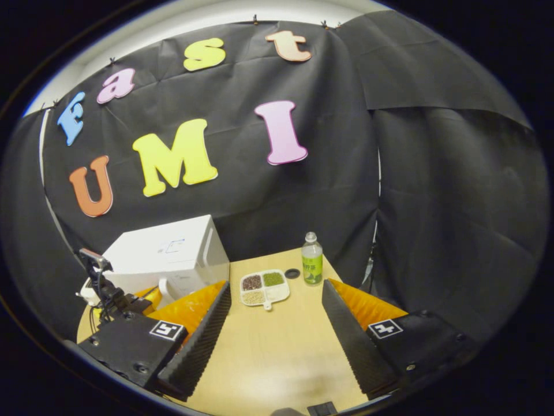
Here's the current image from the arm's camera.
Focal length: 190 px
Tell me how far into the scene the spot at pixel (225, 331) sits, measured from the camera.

40.4 centimetres

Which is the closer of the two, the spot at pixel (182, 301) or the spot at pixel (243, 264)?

the spot at pixel (182, 301)

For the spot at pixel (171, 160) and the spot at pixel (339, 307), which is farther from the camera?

the spot at pixel (171, 160)

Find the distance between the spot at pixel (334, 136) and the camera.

70.1 centimetres

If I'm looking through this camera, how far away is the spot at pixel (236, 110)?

62.0 centimetres

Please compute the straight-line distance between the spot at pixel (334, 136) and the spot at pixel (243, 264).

72.1 centimetres

